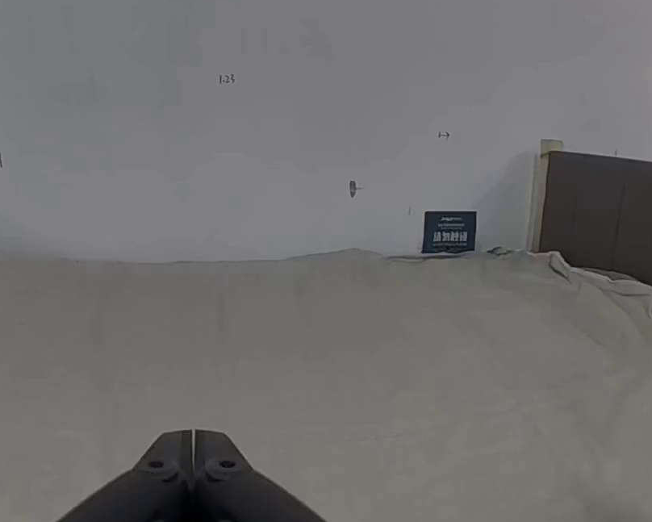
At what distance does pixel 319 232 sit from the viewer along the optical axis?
4.094 ft

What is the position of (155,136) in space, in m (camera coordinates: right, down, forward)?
(-0.425, -0.320, 1.076)

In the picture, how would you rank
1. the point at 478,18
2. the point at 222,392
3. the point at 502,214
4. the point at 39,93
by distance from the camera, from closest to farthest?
the point at 222,392 < the point at 39,93 < the point at 478,18 < the point at 502,214

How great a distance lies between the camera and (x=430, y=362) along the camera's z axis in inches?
25.59

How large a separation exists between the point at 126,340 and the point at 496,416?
0.517m

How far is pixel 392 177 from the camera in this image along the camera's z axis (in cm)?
126.1

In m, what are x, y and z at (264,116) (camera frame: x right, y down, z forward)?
(-0.148, -0.371, 1.133)

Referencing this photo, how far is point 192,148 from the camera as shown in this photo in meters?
1.108

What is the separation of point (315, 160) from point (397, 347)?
0.652 m

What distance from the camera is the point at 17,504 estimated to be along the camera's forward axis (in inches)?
11.58

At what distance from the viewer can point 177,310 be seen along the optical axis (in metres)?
0.765

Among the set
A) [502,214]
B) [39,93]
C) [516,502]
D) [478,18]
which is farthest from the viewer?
[502,214]

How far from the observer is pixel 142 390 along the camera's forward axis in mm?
507

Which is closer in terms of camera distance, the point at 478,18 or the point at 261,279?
the point at 261,279

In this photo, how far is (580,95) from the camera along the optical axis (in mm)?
1356

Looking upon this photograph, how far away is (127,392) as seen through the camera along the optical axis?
49.5 cm

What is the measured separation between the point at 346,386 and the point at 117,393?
0.937 feet

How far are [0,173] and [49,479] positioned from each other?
3.296 feet

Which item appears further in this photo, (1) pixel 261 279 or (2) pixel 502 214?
(2) pixel 502 214

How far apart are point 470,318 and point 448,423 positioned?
333mm

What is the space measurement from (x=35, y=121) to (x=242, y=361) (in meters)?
0.888

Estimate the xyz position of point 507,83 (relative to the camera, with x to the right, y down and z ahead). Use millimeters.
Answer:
(574, -512, 1280)
